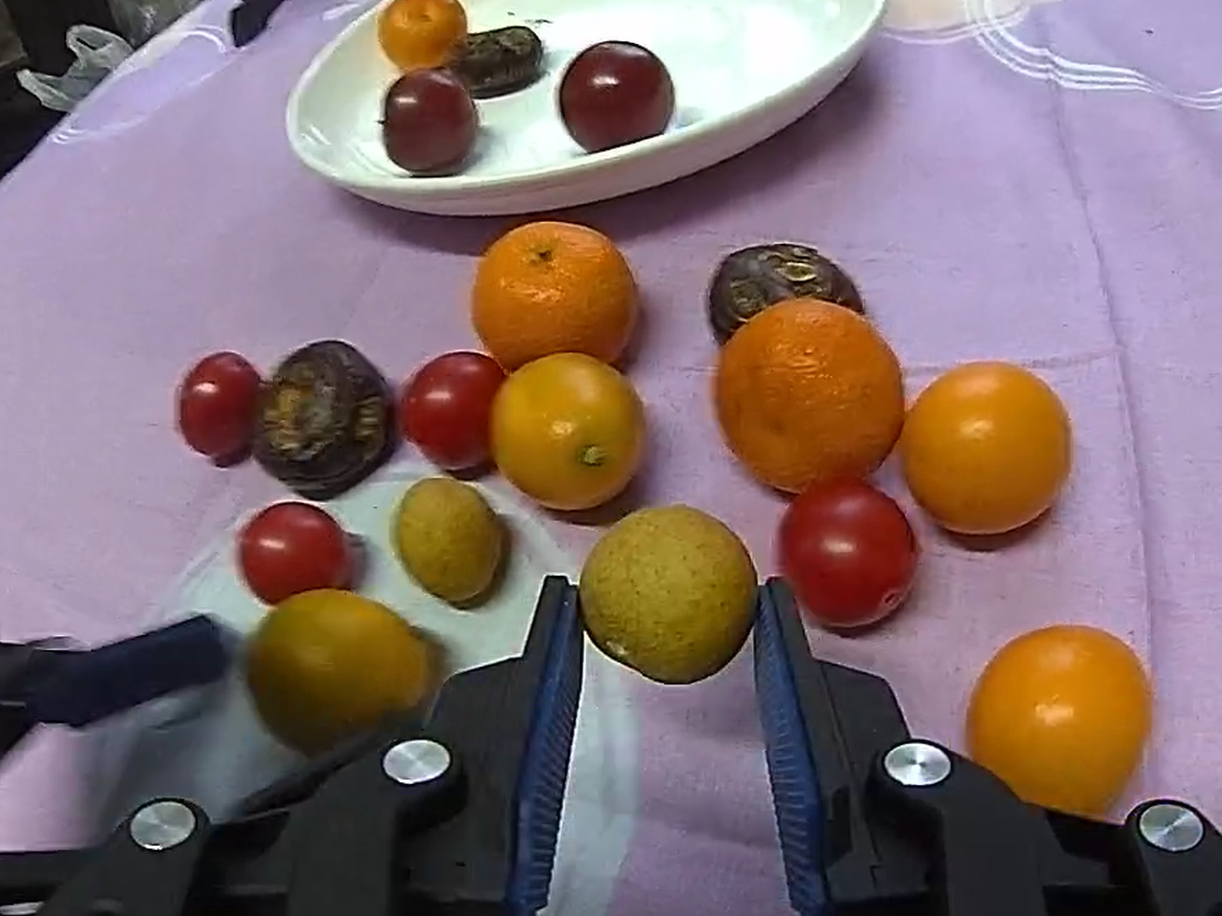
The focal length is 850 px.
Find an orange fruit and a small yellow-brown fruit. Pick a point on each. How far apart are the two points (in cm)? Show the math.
Orange fruit: pixel (1061, 714), depth ≈ 12.6 cm
Small yellow-brown fruit: pixel (668, 590), depth ≈ 11.0 cm
Difference in the image plane ≈ 7.3 cm
Depth difference = 12.6 − 11.0 = 1.6 cm
Distance = √(difference in the image plane² + depth difference²) = √(7.3² + 1.6²) = 7.5 cm
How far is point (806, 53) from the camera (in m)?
0.321
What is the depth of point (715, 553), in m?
0.114
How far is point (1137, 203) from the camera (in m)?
0.236
